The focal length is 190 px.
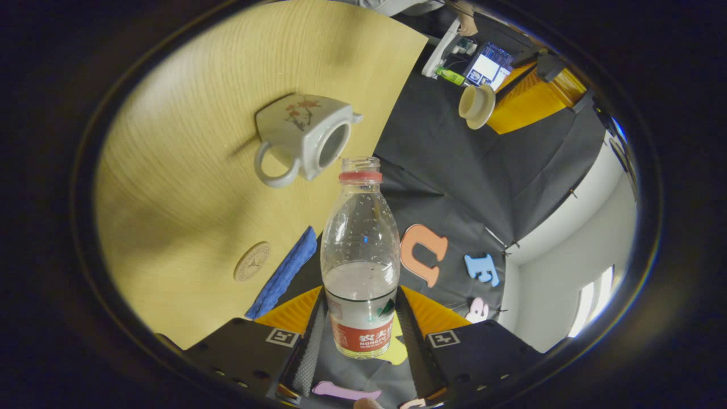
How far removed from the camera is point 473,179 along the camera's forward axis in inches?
39.32

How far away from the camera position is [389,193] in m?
1.002

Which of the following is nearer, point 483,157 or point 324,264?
point 324,264

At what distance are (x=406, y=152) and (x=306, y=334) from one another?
1.108 metres

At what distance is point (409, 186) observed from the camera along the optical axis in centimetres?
110.1

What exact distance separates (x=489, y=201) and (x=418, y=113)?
840 mm

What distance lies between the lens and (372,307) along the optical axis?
0.339ft

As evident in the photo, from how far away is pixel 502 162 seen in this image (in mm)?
970

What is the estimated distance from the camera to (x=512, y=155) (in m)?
0.972

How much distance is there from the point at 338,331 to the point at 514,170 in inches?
58.57

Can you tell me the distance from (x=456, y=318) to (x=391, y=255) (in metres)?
0.063

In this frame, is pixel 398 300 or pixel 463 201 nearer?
pixel 398 300

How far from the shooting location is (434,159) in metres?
1.003

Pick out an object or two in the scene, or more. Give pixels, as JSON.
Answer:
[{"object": "teapot lid", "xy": [476, 106]}, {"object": "wooden table", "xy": [187, 113]}, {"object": "clear water bottle", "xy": [360, 250]}, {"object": "round coaster", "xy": [252, 261]}, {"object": "white teapot", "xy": [301, 139]}]

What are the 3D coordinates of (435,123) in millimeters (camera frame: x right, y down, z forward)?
(394, -541, 860)

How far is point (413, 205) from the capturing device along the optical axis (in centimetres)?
103.1

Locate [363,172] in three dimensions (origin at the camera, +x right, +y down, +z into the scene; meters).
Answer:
(-0.001, -0.025, 0.111)

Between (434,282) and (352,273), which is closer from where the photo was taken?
(352,273)
